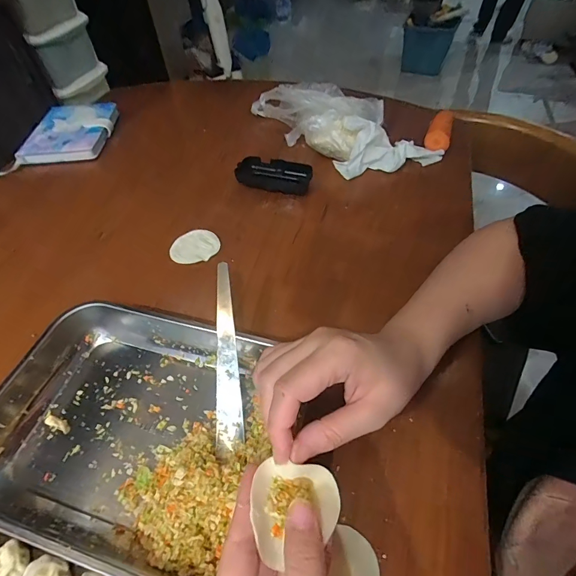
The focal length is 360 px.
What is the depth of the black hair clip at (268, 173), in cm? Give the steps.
Edges: (235, 168), (310, 181)
True size ≈ 11.4 cm
Size in pixels = √((310 − 235)² + (181 − 168)²) = 76 px
Distance from the camera = focal length × true size ÷ size in pixels = 360 × 11.4 ÷ 76 = 54.0 cm
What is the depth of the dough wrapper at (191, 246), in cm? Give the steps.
Edges: (168, 251), (220, 241)
True size ≈ 6.7 cm
Size in pixels = √((220 − 168)² + (251 − 241)²) = 53 px
Distance from the camera = focal length × true size ÷ size in pixels = 360 × 6.7 ÷ 53 = 45.5 cm
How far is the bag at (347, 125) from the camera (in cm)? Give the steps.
Edges: (280, 84), (422, 166)
True size ≈ 25.9 cm
Size in pixels = √((422 − 280)² + (166 − 84)²) = 164 px
Distance from the camera = focal length × true size ÷ size in pixels = 360 × 25.9 ÷ 164 = 56.9 cm
